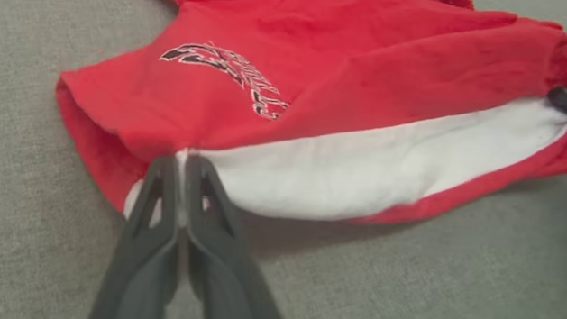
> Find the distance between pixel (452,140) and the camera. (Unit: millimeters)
roughly 258 millimeters
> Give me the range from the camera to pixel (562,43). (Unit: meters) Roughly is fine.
roughly 0.28 meters
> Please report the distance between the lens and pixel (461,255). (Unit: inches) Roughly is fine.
roughly 10 inches
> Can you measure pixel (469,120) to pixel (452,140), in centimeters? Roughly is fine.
roughly 2 centimeters
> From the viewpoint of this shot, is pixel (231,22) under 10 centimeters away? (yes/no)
no
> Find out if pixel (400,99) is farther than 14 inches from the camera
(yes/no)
no
